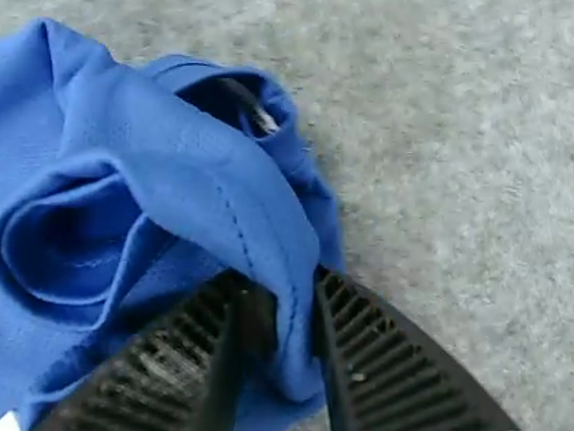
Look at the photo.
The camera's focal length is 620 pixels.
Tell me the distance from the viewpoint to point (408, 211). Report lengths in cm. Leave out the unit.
23
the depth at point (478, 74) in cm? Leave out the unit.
24
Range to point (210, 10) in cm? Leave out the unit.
22
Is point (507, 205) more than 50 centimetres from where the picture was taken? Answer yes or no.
no
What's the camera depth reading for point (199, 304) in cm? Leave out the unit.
12
